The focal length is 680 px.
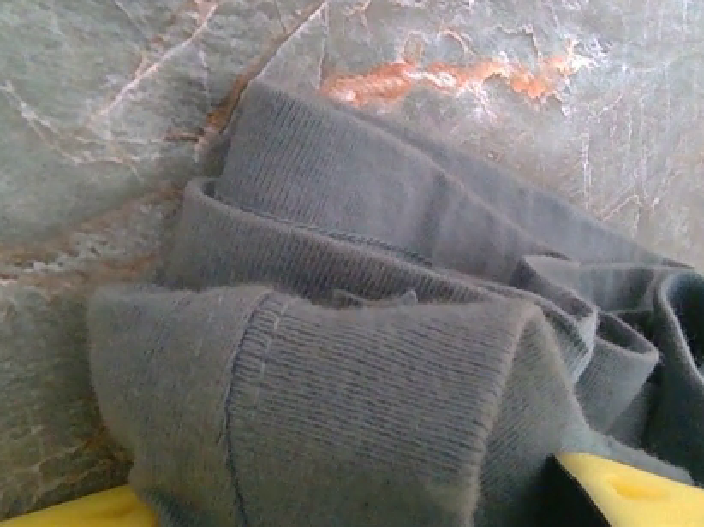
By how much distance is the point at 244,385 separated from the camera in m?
0.067

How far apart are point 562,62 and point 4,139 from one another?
0.116 m

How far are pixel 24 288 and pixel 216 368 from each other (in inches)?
1.00

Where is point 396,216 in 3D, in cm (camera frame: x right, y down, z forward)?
(0.7, -0.8, 11.2)

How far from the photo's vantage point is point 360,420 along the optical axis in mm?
66

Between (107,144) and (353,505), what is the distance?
0.049 metres

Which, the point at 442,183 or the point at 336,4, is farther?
the point at 442,183

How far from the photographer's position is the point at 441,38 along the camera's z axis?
0.115m

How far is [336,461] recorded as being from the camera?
2.58 inches

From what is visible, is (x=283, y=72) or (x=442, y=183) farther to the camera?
(x=442, y=183)

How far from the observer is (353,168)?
0.333ft

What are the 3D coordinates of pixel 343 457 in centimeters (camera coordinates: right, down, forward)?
(-0.1, 1.9, 6.5)

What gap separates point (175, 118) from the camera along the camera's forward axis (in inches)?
3.29

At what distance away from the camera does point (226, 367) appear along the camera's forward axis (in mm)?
67

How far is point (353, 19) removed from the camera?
10.1 cm

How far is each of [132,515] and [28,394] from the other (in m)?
0.019

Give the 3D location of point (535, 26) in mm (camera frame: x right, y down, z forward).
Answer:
(37, -48, 135)

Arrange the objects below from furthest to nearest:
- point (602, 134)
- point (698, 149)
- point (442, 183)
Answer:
point (698, 149) > point (602, 134) > point (442, 183)

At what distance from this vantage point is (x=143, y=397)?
72 mm

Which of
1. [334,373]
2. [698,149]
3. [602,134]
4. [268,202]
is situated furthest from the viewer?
[698,149]

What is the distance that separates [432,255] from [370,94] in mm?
31

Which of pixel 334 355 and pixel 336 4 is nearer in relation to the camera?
pixel 334 355
